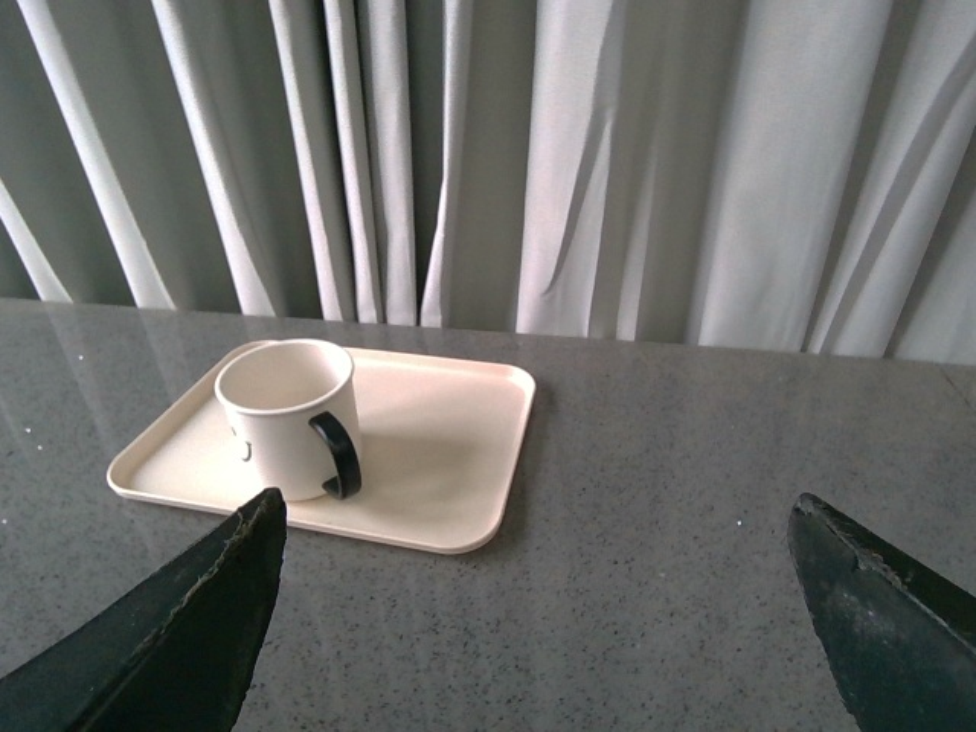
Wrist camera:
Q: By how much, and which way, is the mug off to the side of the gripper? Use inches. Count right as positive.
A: -6.4
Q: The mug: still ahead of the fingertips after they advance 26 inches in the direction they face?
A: Nope
